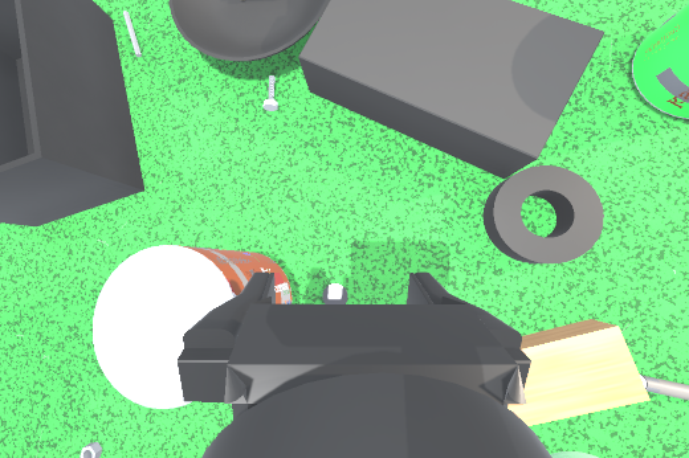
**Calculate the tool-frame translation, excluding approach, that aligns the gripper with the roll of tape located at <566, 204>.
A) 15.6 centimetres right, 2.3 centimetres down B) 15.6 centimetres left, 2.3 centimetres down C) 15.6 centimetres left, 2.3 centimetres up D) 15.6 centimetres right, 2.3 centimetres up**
D)

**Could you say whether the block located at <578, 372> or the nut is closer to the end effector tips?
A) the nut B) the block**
B)

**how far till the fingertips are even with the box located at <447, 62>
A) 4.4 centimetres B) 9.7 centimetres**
B)

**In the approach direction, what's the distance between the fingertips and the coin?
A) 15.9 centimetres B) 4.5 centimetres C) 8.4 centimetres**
C)

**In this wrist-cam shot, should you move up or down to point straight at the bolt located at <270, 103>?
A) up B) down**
A)

